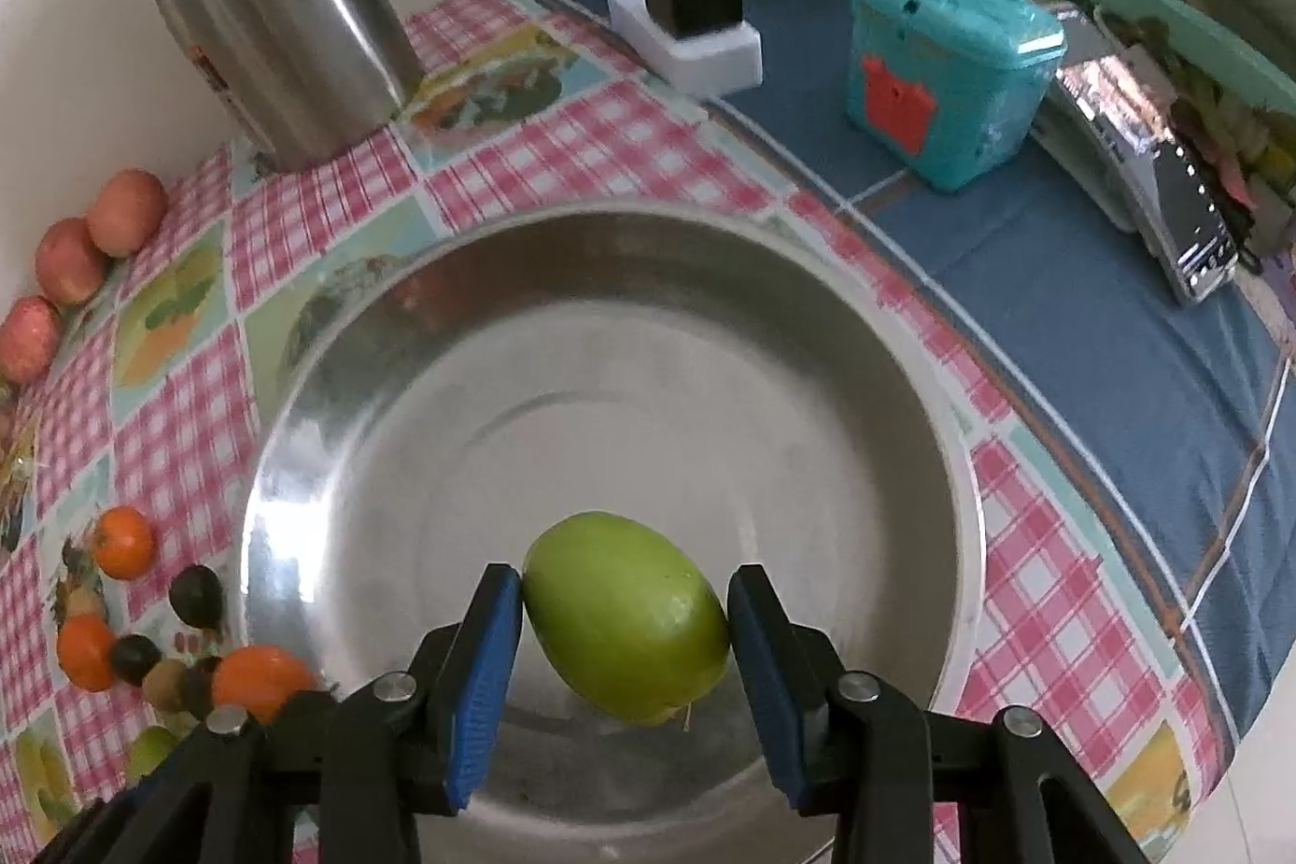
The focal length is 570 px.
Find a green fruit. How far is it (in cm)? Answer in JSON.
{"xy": [627, 629], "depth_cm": 10.9}
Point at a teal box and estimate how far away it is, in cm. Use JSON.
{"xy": [949, 69], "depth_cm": 15.3}
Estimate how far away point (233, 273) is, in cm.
26.7
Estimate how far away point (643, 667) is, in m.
0.108
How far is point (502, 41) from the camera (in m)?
0.309
